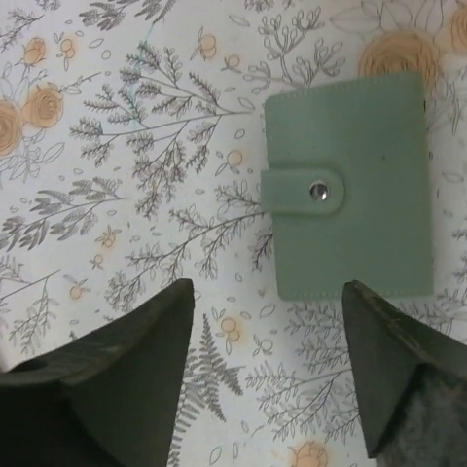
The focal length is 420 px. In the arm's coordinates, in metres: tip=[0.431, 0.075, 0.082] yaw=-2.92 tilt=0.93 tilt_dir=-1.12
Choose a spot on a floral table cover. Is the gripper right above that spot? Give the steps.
Floral table cover: pixel (60, 141)
Where the gripper would land: (305, 278)
Offset right in the picture ≈ -0.163 m
Offset up in the picture ≈ 0.085 m
Picture right, in the arm's axes = (cos(yaw), sin(yaw)) = (cos(-2.92), sin(-2.92)) = (-0.976, -0.220)
Picture up, in the arm's axes = (-sin(yaw), cos(yaw)) = (0.220, -0.976)
Move = offset right × picture right + offset up × picture up = -0.163 × (-0.976, -0.220) + 0.085 × (0.220, -0.976) = (0.178, -0.047) m
Target = tip + move = (0.431, 0.075) + (0.178, -0.047) = (0.609, 0.028) m
Distance to move = √(0.178² + (-0.047)²) = 0.184 m
Lined up (within 0.02 m)? 0.184 ≥ 0.02, so no
